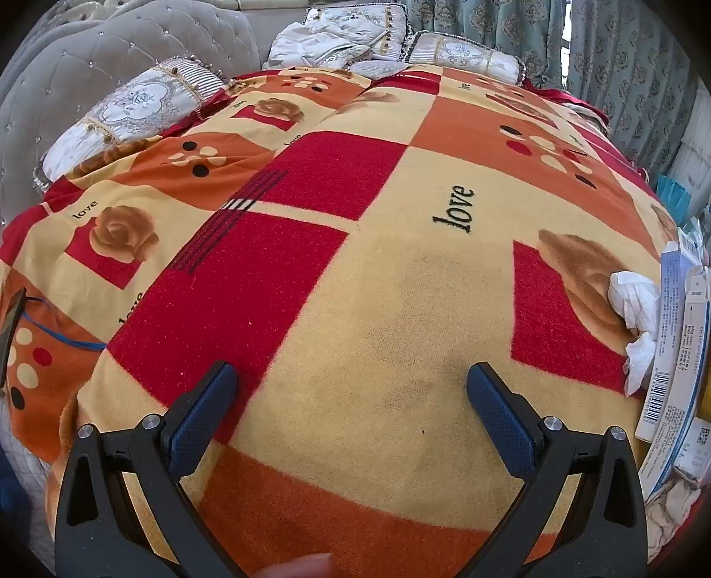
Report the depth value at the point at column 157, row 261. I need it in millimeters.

~322mm

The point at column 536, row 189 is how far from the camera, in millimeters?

~196mm

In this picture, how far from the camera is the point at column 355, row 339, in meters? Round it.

~0.12m

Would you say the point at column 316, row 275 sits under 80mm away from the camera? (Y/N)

N

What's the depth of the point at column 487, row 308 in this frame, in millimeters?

~127mm

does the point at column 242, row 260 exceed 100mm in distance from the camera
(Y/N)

Y

